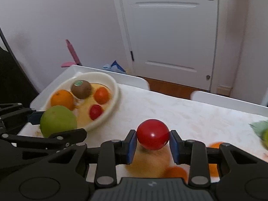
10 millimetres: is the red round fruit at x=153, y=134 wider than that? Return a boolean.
True

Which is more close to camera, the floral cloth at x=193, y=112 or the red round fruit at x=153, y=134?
The red round fruit.

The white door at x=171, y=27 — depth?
Approximately 1131 millimetres.

